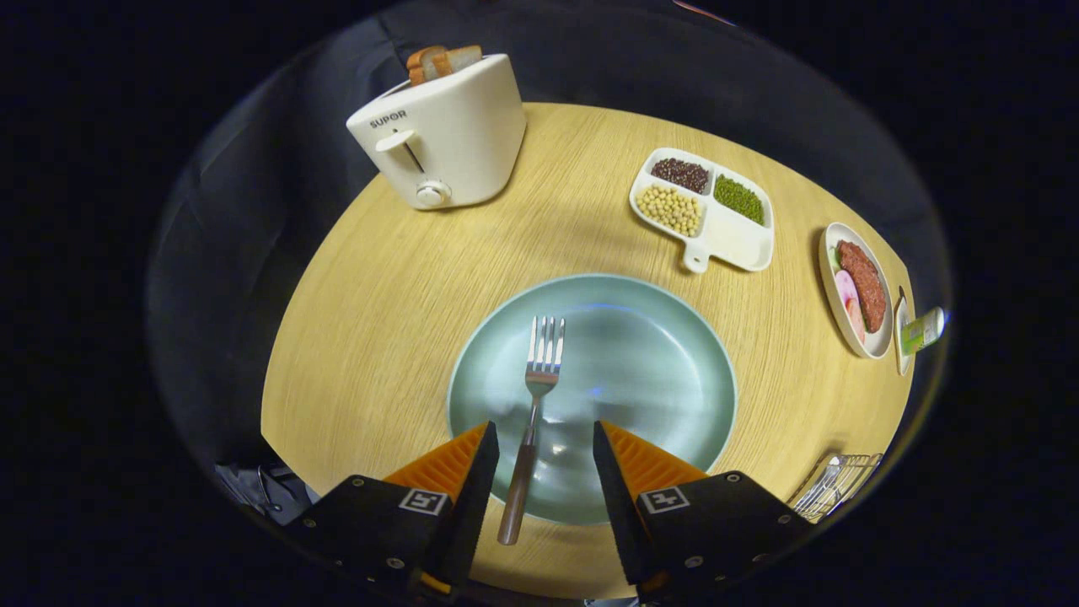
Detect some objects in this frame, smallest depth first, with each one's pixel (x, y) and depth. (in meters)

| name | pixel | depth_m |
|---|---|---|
| light green plate | [636, 357] | 0.204 |
| fork with brown handle | [543, 363] | 0.208 |
| white divided tray | [725, 234] | 0.228 |

